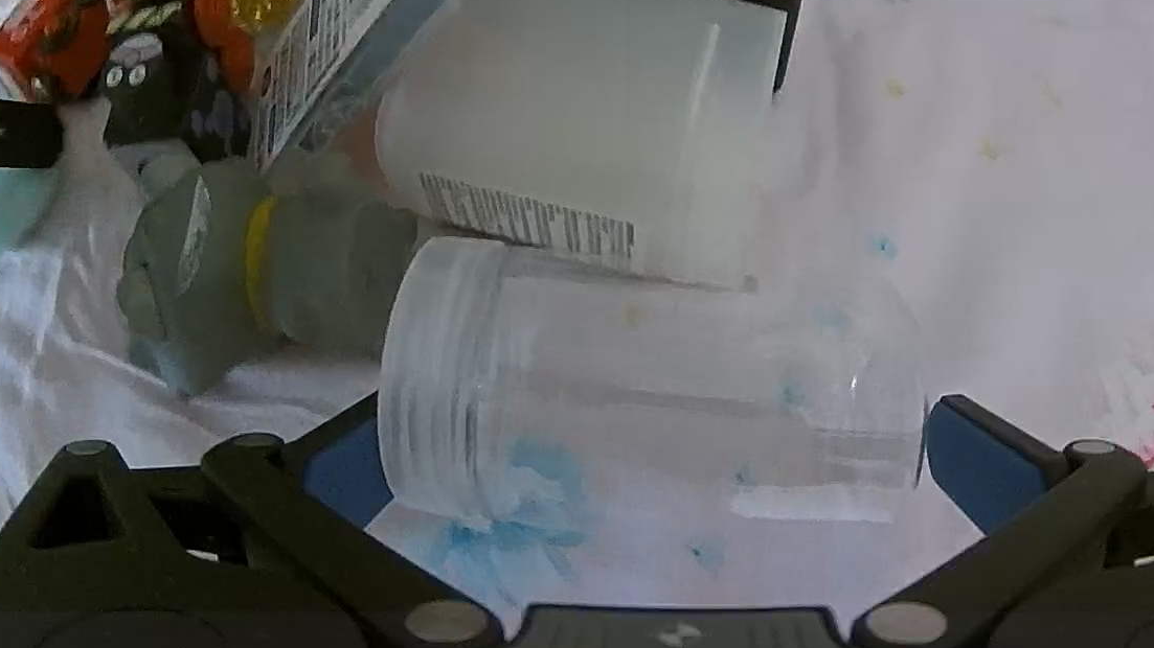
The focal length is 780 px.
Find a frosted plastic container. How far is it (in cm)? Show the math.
Position in the image: (586, 119)
Opposite edges: (390, 89), (759, 148)
Size in the image = sqrt((759 - 390)^2 + (148 - 89)^2) = 374 px
Actual size ≈ 8.0 cm
Depth = focal length * actual size / size in the image = 780 * 8.0 / 374 = 16.7 cm
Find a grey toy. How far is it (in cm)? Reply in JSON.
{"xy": [231, 271], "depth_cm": 14.1}
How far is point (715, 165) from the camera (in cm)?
15.9
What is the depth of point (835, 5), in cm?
23.3
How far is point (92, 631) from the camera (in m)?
0.043
